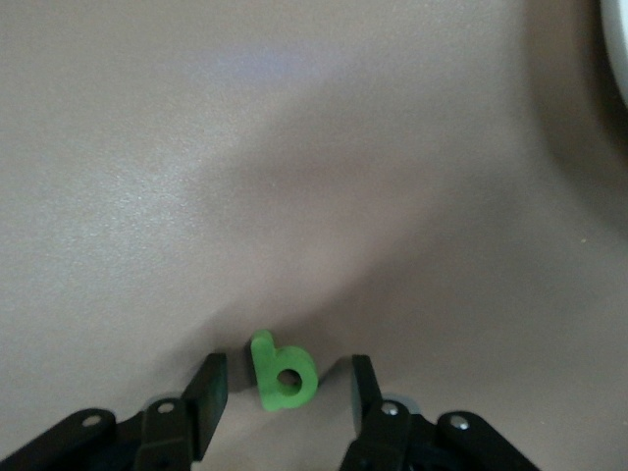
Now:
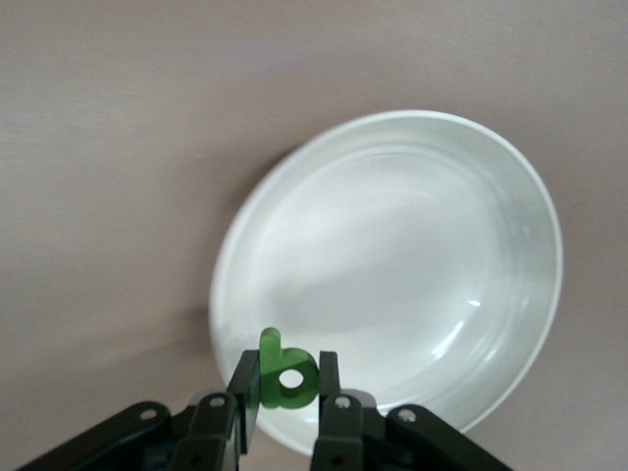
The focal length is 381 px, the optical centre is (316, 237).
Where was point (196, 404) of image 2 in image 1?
on the gripper
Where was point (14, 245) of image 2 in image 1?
[309, 55]
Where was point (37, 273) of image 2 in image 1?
[341, 85]
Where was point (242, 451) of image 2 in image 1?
on the gripper
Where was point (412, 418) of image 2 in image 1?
on the gripper
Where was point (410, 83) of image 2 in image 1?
out of view
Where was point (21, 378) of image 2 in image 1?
[350, 235]
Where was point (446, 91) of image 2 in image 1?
out of view
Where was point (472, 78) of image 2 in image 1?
out of view
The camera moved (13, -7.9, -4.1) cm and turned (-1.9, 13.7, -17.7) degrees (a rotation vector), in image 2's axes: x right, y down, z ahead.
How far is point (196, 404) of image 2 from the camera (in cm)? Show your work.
Match in image 1: it moves with the camera, so can't triangulate
Estimated depth ≈ 12.0 cm
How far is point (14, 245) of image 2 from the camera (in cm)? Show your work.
Match in image 1: (309, 55)
Lens distortion: small
With the camera's turn undone = (309, 55) rotated by (1.9, -13.7, 17.7) degrees = (277, 29)
Shift in x = 277 - 14 = 263 px
Pixels from centre = 277 - 316 = -39 px
Depth = (focal length · move right - pixels from centre · move ahead) / shift = (381 · 13 - (-39) · (-4.1)) / 263 = (4953 - 159.9) / 263 = 4793.1 / 263 = 18.2 cm
